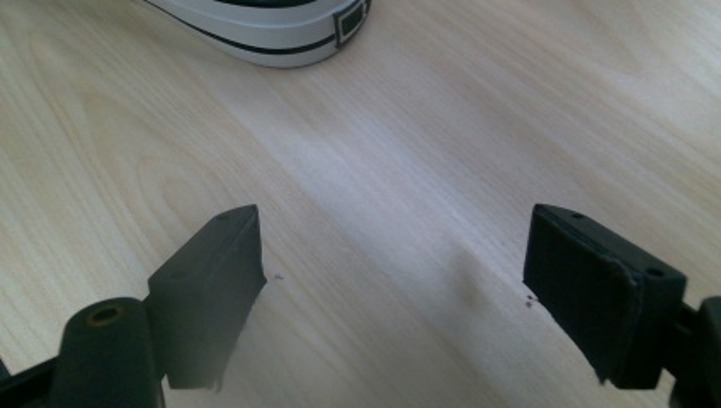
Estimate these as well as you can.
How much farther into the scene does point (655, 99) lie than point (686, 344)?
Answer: 84 mm
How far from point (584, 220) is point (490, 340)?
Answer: 56 mm
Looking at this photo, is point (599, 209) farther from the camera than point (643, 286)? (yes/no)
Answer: Yes
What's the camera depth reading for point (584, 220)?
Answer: 83 mm
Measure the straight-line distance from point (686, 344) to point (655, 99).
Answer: 123 mm
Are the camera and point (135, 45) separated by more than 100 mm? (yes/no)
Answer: Yes
